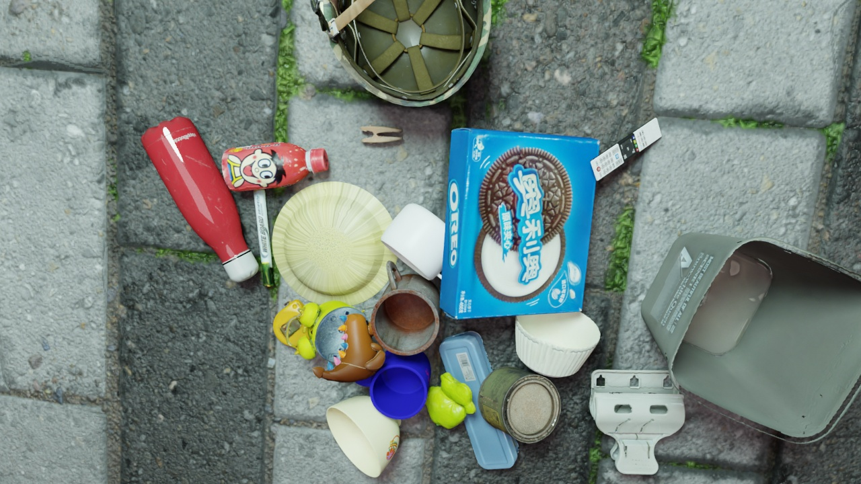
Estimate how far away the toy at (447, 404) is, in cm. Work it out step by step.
Opposite edges: (443, 373), (472, 414)
Real size ~ 7.3 cm
Apparent size = sqrt((472 - 443)**2 + (414 - 373)**2) = 50 px
Focal length ~ 620 px
Distance = focal length * real size / apparent size = 620 * 7.3 / 50 = 90.5 cm
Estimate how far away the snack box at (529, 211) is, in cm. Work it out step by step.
Opposite edges: (519, 132), (519, 315)
Real size ~ 23.9 cm
Apparent size = 315 - 132 = 183 px
Distance = focal length * real size / apparent size = 620 * 23.9 / 183 = 81.0 cm
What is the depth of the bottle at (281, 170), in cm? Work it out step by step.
Opposite edges: (221, 171), (328, 157)
Real size ~ 14.8 cm
Apparent size = sqrt((328 - 221)**2 + (171 - 157)**2) = 108 px
Distance = focal length * real size / apparent size = 620 * 14.8 / 108 = 85.0 cm
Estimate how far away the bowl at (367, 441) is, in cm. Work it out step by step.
Opposite edges: (330, 406), (392, 458)
Real size ~ 11.7 cm
Apparent size = sqrt((392 - 330)**2 + (458 - 406)**2) = 81 px
Distance = focal length * real size / apparent size = 620 * 11.7 / 81 = 89.6 cm
